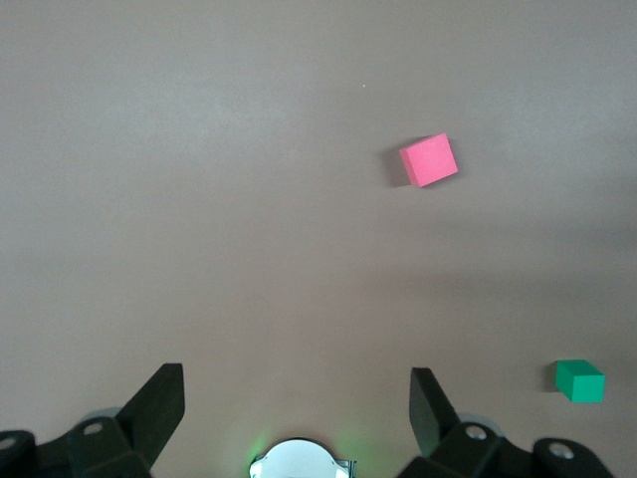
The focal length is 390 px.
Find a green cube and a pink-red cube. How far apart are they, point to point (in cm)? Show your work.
Green cube: at (579, 381), depth ≈ 63.1 cm
Pink-red cube: at (428, 160), depth ≈ 55.6 cm
Offset in the image plane ≈ 44.1 cm
Depth offset = 63.1 − 55.6 = 7.5 cm
Straight-line distance = √(offset in the image plane² + depth offset²) = √(44.1² + 7.5²) = 44.7 cm
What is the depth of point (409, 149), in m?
0.556
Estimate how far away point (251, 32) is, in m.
0.580
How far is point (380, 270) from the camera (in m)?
0.650
